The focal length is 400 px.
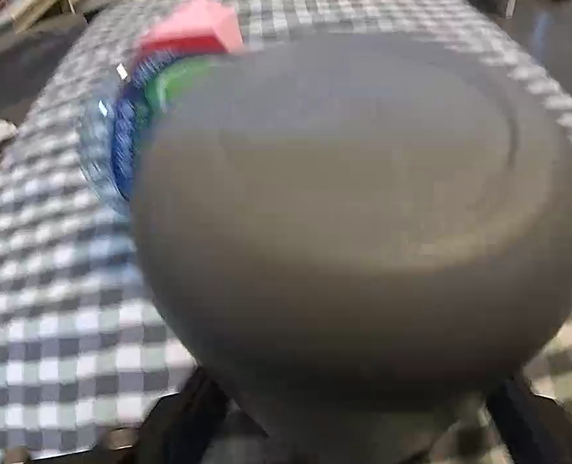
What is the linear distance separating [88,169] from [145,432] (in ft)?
0.342

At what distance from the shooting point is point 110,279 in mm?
161

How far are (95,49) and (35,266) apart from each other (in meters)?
0.247

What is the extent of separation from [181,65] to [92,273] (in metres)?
0.095

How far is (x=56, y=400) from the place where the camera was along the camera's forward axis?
5.11 inches

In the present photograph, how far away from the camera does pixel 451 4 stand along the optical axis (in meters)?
0.317

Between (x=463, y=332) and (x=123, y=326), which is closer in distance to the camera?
(x=463, y=332)

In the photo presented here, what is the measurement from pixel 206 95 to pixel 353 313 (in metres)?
0.035

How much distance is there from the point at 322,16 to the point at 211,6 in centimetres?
11.7

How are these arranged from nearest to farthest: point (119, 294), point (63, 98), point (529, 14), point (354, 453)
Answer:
point (354, 453) < point (119, 294) < point (63, 98) < point (529, 14)

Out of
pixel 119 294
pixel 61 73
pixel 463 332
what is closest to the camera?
pixel 463 332

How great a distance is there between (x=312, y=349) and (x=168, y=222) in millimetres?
21

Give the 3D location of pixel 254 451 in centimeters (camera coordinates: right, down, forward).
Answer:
(-1.2, 6.8, 11.3)

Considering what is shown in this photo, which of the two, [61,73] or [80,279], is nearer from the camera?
[80,279]

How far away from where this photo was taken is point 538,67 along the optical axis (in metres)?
0.238

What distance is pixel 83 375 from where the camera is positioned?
0.444 ft

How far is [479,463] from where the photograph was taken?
0.327ft

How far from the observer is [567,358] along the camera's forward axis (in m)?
0.115

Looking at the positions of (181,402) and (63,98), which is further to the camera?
(63,98)

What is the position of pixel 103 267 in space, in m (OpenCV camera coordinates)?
(-0.082, 0.014, 0.166)

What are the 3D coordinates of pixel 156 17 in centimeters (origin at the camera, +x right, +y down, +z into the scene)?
(-13.9, -21.5, 35.3)

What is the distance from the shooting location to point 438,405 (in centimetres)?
4.6

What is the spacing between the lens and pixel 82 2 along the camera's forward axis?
1.242 meters
